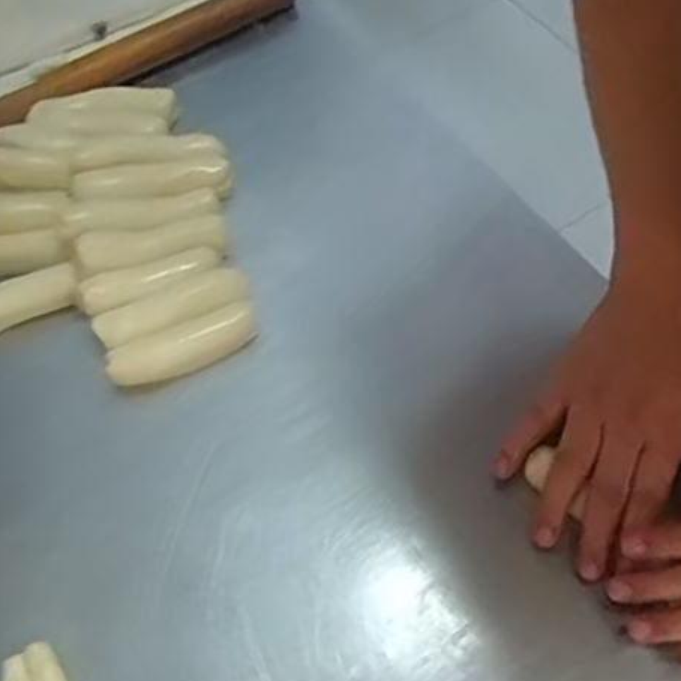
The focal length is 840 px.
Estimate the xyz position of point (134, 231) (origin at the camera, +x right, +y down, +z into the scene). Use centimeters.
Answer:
(-14.5, -7.6, 59.1)

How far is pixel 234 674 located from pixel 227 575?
0.187 feet

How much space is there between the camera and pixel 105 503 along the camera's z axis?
0.526m

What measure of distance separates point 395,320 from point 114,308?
19.2cm

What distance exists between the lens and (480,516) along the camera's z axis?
20.39 inches

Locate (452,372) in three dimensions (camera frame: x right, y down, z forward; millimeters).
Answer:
(74, 22, 561)

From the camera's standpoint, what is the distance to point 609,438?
0.496 metres

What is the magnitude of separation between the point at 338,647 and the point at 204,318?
23.1 centimetres

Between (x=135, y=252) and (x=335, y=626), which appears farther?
(x=135, y=252)

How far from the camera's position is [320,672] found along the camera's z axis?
476 millimetres

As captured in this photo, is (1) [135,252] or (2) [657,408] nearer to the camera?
(2) [657,408]

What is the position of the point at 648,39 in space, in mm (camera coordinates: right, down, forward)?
(157, -153, 438)

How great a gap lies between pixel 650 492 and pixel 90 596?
330 millimetres

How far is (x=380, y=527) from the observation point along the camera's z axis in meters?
0.514

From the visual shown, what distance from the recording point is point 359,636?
1.594ft

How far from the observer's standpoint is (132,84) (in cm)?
70.0

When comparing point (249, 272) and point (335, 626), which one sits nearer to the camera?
point (335, 626)

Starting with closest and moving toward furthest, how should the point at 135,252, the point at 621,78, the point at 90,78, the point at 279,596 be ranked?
the point at 621,78 < the point at 279,596 < the point at 135,252 < the point at 90,78

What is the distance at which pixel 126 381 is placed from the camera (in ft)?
1.826

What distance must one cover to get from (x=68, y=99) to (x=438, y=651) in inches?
19.57

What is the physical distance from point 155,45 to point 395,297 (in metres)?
0.312

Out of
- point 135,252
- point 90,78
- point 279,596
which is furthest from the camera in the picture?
point 90,78

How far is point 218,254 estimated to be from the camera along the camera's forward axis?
60.4cm
